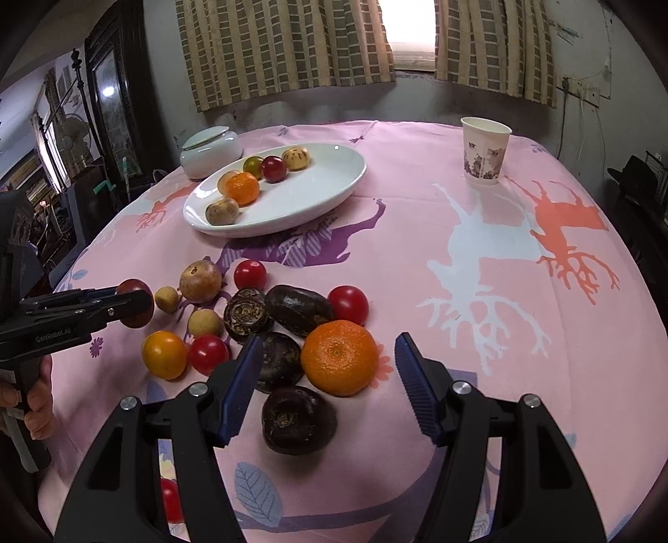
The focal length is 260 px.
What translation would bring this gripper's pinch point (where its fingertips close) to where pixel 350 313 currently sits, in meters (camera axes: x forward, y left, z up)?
(0.043, -0.012, 0.009)

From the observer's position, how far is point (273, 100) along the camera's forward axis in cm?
94.4

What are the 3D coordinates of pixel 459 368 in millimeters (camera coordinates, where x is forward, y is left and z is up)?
(143, -84, -62)

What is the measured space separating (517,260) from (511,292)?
4.3 centimetres

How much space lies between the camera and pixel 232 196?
312 mm

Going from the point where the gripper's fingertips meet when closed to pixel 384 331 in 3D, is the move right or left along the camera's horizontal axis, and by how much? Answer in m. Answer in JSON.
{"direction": "right", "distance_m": 0.037}

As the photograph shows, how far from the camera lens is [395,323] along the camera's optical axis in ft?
0.58

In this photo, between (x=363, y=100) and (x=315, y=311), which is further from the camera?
(x=363, y=100)

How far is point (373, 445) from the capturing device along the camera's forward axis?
0.400 feet

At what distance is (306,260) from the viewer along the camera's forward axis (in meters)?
0.24

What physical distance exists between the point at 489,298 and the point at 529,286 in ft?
0.14

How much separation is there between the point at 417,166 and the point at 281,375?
0.34 m

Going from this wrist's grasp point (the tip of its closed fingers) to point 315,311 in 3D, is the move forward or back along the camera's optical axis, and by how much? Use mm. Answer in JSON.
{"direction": "forward", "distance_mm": 27}

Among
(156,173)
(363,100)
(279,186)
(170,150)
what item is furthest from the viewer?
(170,150)

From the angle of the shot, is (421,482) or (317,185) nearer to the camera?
(421,482)

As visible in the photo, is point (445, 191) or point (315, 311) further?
point (445, 191)

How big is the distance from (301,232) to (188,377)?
18.1 cm

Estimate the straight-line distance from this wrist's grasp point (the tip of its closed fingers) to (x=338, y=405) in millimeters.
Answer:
47

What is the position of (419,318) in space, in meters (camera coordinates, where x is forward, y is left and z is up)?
(0.177, -0.065, -0.033)

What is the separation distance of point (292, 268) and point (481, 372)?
177mm

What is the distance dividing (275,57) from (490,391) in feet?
3.93

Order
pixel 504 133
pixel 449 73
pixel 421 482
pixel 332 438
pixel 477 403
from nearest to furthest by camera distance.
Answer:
pixel 477 403 → pixel 421 482 → pixel 332 438 → pixel 504 133 → pixel 449 73

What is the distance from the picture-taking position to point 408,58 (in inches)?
26.72

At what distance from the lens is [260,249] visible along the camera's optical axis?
0.26m

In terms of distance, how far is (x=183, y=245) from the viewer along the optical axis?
29.1 cm

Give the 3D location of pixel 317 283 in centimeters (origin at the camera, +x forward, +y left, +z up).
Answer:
(21.5, 1.2, -0.9)

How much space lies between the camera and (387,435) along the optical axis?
125 mm
